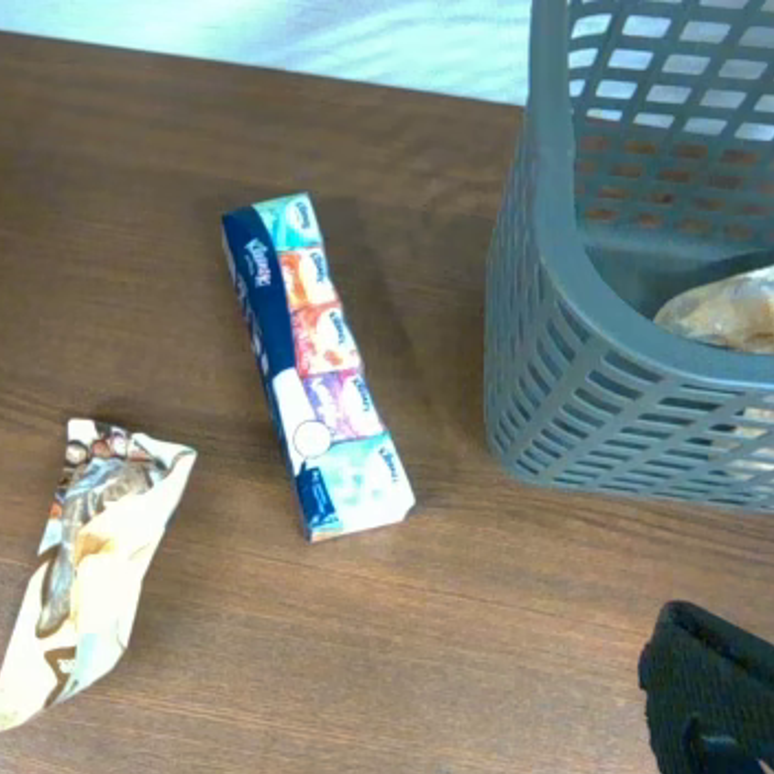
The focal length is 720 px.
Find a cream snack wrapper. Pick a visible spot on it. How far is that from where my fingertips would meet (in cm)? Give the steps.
Where the fingertips would meet: pixel (281, 650), depth ≈ 9.5 cm
Cream snack wrapper: pixel (126, 469), depth ≈ 47.9 cm
Forward = object depth − fingertip depth = 47.9 − 9.5 = 38.4 cm
Right of the fingertips ≈ -10.8 cm
Down from the fingertips ≈ 1.4 cm
Straight-line distance = √(forward² + right² + down²) = √(38.4² + (-10.8)² + 1.4²) = 39.9 cm
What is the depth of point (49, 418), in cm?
55.3
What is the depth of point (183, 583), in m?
0.503
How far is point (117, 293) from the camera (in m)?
0.601
